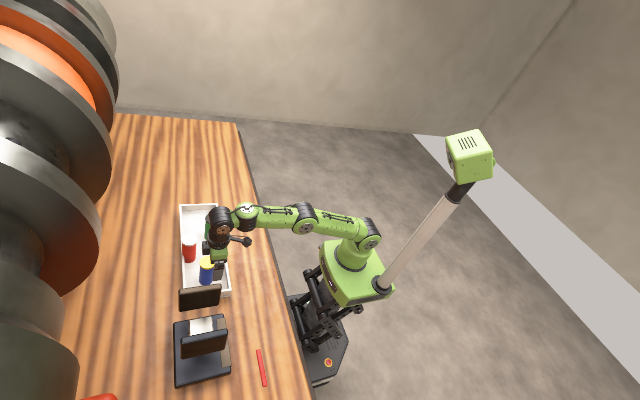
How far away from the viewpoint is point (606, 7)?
12.791 feet

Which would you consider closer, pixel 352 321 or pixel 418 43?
pixel 352 321

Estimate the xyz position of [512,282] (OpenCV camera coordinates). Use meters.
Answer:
(1.994, 0.855, 3.123)

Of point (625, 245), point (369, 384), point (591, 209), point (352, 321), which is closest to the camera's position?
point (369, 384)

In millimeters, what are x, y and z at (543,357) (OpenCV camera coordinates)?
(1892, 1334, 2552)

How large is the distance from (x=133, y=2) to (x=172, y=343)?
9.781 ft

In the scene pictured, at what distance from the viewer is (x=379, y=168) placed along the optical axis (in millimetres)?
3951

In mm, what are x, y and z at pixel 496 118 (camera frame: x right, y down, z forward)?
(3074, -1419, 5249)

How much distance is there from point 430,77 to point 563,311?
10.800ft

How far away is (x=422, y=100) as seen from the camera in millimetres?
4617

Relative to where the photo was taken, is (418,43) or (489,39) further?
(489,39)

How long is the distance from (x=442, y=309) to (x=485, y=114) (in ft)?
13.582

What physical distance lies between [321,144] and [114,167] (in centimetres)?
266.0

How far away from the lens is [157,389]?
981mm

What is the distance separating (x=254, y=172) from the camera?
10.304ft

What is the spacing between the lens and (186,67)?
3.188m

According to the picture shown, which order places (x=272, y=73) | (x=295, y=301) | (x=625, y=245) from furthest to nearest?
(x=625, y=245) → (x=272, y=73) → (x=295, y=301)

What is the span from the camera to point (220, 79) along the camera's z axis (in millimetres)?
3393

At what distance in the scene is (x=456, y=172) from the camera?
2.593 ft

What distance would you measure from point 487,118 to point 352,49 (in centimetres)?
315.5

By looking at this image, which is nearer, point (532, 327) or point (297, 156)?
point (532, 327)

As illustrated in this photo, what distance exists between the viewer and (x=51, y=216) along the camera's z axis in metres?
0.624

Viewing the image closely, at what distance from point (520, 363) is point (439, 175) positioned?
2511 millimetres
